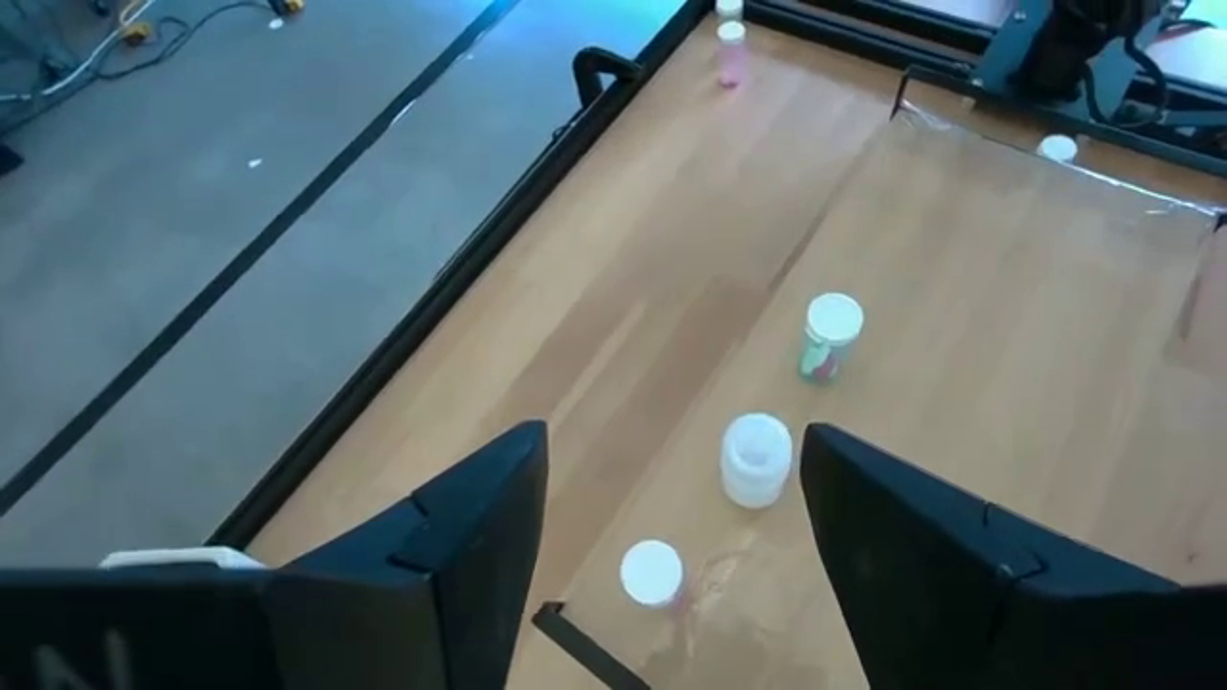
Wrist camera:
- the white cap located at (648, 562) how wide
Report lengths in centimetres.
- about 2.5 centimetres
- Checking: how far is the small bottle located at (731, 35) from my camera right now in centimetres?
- about 62.5 centimetres
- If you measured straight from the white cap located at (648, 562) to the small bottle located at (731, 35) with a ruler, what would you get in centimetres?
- about 55.6 centimetres
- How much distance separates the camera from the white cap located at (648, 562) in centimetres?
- about 26.3 centimetres
